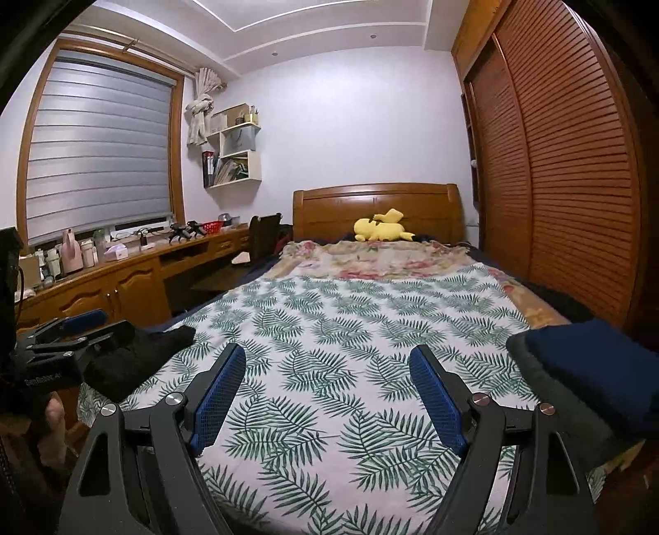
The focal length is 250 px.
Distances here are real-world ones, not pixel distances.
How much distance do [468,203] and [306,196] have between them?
1.328m

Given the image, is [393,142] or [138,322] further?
[393,142]

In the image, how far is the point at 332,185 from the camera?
201.8 centimetres

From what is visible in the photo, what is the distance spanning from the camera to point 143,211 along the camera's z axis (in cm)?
137.7

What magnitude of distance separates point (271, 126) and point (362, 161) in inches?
35.63

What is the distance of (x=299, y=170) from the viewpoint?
2053 millimetres

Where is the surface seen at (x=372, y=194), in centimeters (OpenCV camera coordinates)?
(34.1, -62.0, 191.7)

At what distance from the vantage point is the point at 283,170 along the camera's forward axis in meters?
2.079

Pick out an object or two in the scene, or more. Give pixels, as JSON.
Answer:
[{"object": "wooden desk", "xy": [124, 279]}]

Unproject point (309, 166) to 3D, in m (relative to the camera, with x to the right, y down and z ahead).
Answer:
(-0.155, -0.902, 2.026)

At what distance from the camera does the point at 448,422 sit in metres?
0.078

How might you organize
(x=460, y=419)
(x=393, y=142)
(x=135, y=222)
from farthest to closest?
(x=393, y=142)
(x=135, y=222)
(x=460, y=419)

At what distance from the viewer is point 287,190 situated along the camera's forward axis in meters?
2.109

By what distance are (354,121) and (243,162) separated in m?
1.010

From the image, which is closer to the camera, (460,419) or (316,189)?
(460,419)

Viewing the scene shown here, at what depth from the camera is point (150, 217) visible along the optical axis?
1.447 m

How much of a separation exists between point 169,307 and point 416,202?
1.825m

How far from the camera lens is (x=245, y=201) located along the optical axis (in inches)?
84.67
